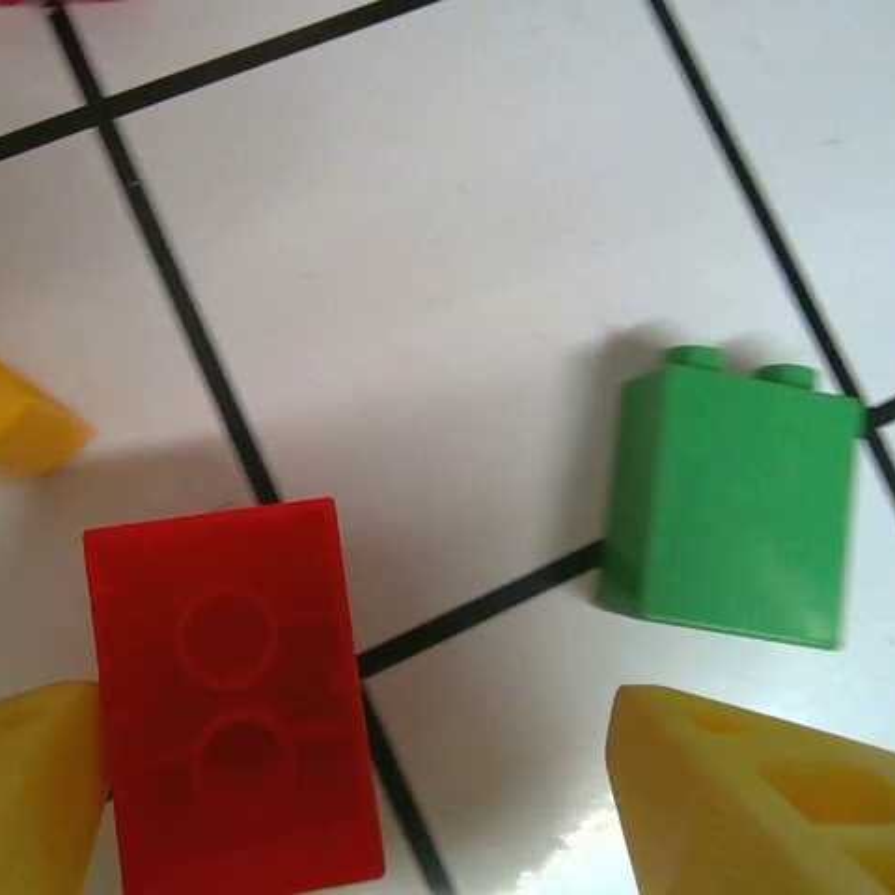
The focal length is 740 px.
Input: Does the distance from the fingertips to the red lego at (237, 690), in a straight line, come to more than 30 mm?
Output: No
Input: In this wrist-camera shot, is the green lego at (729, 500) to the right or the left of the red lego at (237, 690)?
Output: Right
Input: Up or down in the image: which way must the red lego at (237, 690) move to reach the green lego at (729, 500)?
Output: Up
